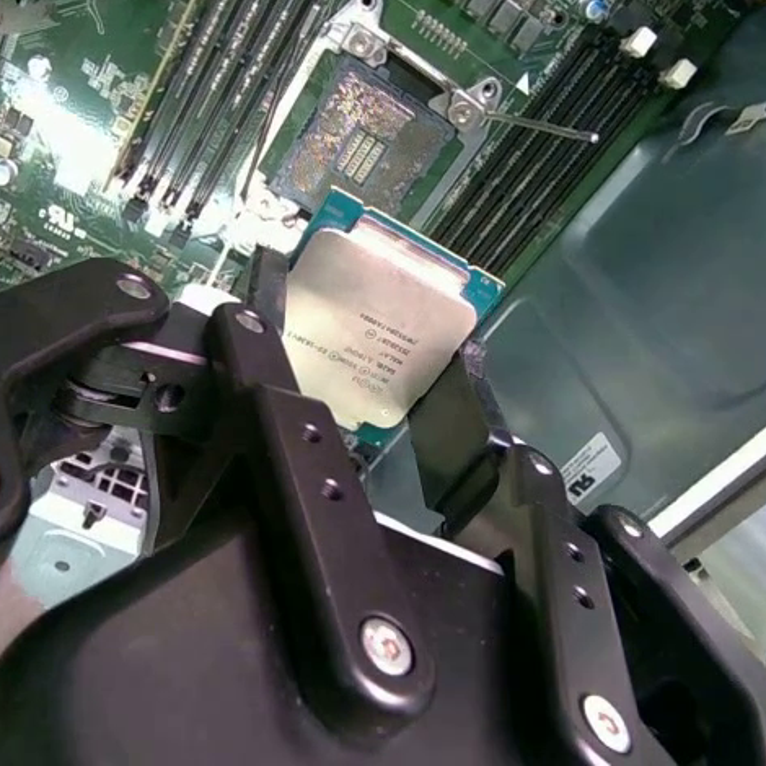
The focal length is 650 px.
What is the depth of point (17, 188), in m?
0.264
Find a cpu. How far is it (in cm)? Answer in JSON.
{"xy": [380, 333], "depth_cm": 14.5}
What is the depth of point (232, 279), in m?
0.286
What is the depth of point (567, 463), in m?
0.211
